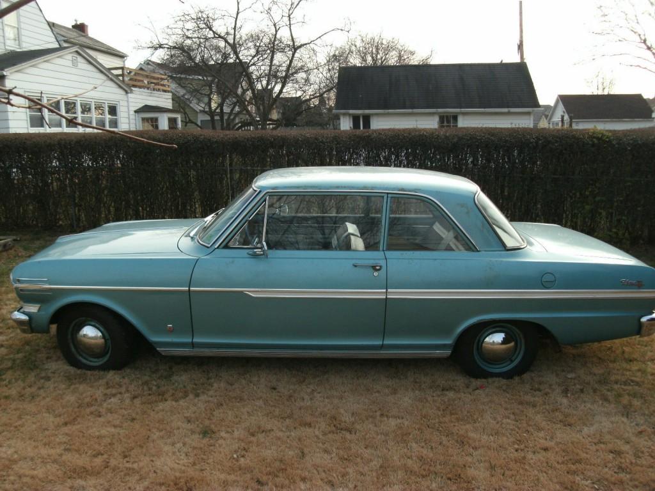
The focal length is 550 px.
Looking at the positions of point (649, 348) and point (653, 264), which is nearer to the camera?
point (649, 348)

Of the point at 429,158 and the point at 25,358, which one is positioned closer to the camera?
the point at 25,358

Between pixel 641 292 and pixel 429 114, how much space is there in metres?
23.5

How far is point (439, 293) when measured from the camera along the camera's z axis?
13.2 feet

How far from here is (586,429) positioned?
12.0 ft

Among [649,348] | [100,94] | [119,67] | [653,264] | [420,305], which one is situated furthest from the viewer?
[119,67]

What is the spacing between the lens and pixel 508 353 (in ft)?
14.0

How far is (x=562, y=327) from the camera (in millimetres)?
4117

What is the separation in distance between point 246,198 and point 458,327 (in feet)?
6.18

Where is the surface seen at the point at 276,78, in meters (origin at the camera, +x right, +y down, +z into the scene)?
(-2.63, -8.67, 28.50)

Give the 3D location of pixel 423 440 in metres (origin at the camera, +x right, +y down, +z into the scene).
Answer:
(0.62, 1.25, 3.52)

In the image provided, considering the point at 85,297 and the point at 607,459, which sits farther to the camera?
the point at 85,297

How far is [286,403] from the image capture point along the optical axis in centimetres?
398

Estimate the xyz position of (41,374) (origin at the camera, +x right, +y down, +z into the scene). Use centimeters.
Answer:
(-229, 103, 440)

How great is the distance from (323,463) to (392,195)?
1.96 m

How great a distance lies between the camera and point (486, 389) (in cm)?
414

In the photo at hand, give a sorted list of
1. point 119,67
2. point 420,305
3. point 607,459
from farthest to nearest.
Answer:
point 119,67 > point 420,305 > point 607,459

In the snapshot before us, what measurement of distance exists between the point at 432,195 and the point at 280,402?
1.90 metres

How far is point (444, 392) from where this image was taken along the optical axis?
4.12 meters

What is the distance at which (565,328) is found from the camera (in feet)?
13.5

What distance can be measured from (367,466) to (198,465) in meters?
1.00

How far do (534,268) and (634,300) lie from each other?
0.81 meters

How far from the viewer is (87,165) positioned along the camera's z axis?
9.53 m
